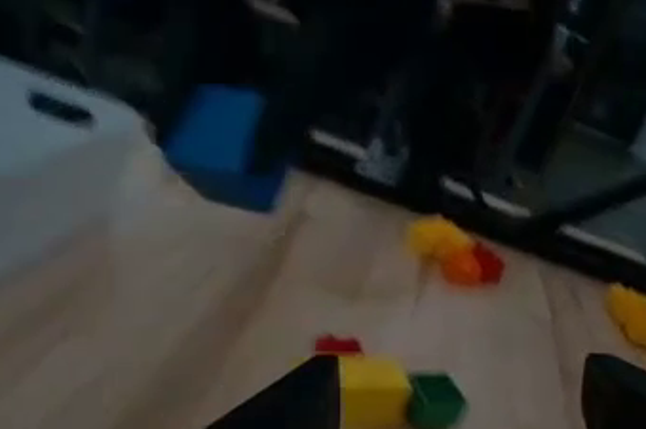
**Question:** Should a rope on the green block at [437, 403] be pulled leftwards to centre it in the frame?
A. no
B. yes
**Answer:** B

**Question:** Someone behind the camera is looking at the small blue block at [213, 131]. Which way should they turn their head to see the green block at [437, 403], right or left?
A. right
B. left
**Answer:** A

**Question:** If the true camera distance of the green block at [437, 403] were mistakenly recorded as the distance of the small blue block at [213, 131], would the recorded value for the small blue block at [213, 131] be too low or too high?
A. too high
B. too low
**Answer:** A

